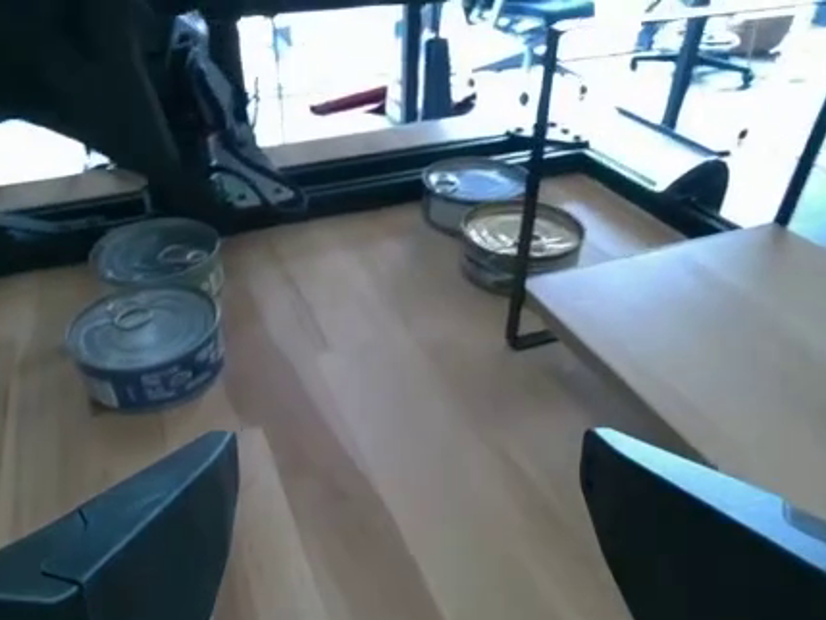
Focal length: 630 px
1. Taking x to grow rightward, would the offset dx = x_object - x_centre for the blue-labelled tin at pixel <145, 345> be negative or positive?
negative
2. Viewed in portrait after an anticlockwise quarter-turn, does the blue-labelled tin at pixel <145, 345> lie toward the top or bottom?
bottom
